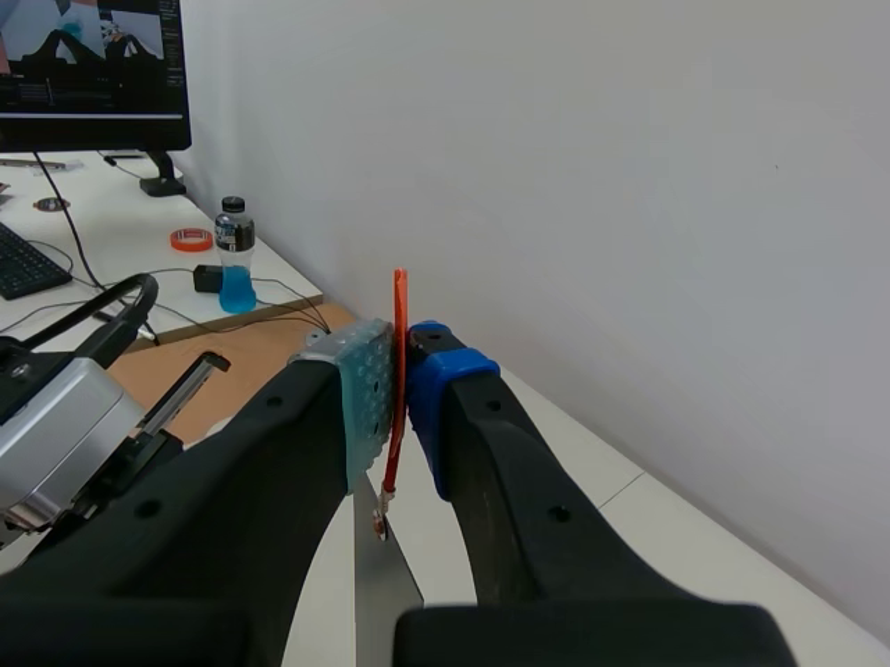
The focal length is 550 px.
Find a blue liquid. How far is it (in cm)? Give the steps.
Position in the image: (237, 295)
Edge pixels: (237, 267), (237, 313)
Apparent size = 313 − 267 = 46 px
Physical size ≈ 9.0 cm
Depth = focal length × physical size / apparent size = 550 × 9.0 / 46 = 107.6 cm
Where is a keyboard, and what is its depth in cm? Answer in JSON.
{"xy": [29, 271], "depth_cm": 102.7}
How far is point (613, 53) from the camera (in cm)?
59.5
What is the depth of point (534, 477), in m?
0.07
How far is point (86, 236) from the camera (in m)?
1.21
